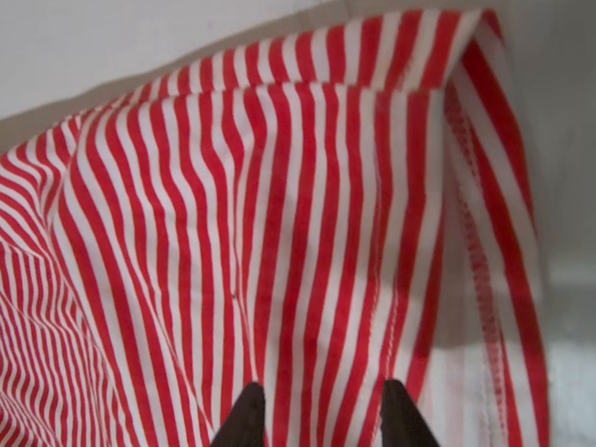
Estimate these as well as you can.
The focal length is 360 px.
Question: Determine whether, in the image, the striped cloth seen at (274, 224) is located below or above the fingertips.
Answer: above

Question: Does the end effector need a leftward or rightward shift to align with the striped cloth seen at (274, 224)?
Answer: left

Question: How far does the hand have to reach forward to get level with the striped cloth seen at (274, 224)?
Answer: roughly 3.9 cm

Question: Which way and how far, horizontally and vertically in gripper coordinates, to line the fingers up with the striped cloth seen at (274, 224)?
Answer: 1.3 cm left; 2.8 cm up

